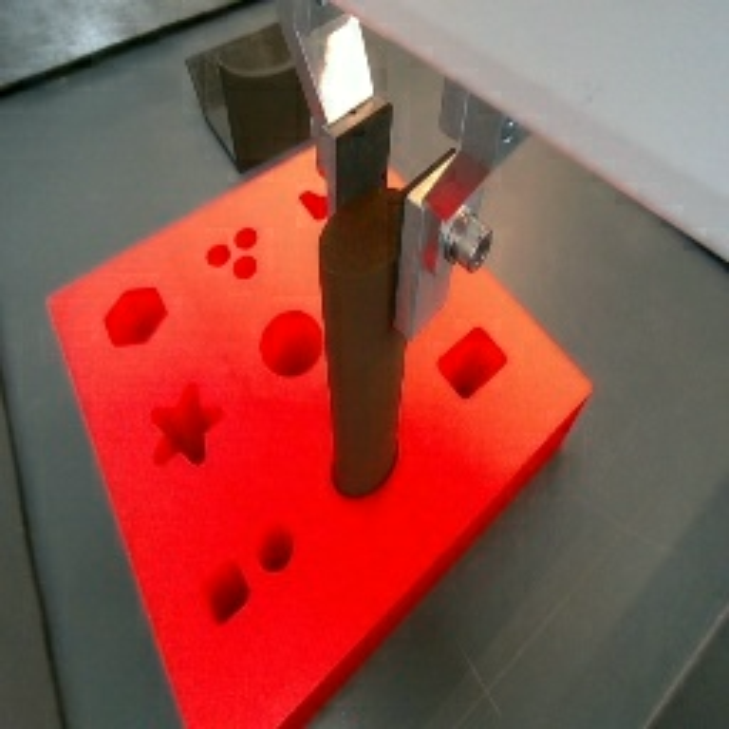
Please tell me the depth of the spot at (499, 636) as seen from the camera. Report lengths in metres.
0.231 m

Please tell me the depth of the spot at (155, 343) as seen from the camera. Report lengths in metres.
0.253 m

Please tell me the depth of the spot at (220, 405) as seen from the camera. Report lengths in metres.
0.234 m

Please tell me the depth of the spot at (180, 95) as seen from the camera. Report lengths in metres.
0.461 m

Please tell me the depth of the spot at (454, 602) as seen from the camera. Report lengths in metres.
0.238 m

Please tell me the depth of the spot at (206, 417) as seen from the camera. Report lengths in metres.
0.240 m

